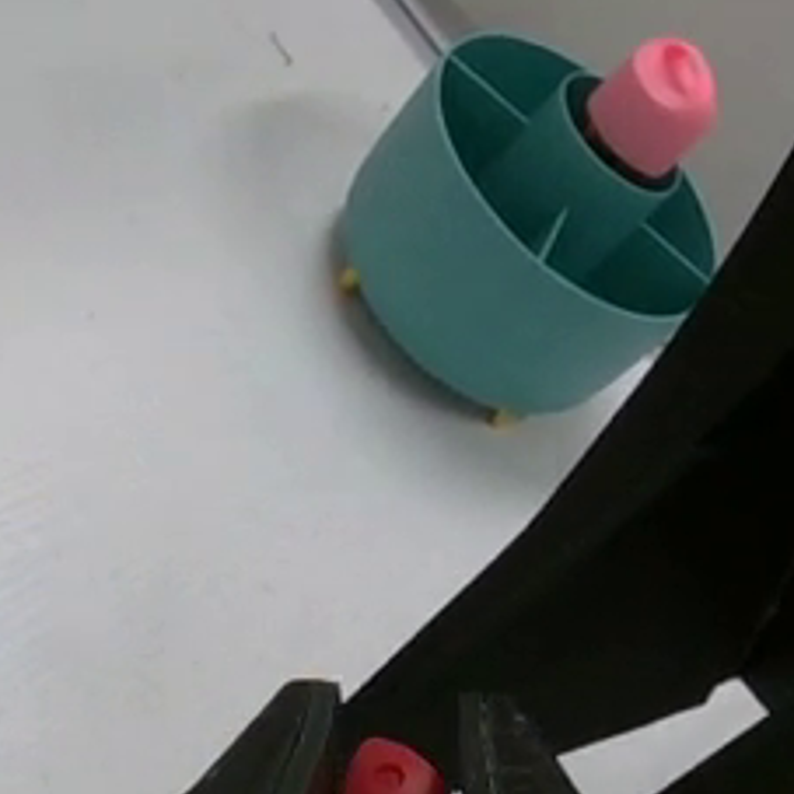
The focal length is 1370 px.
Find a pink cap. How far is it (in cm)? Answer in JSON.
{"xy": [648, 110], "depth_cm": 51.5}
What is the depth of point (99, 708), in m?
0.430
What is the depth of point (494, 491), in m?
0.587
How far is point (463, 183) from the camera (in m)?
0.512
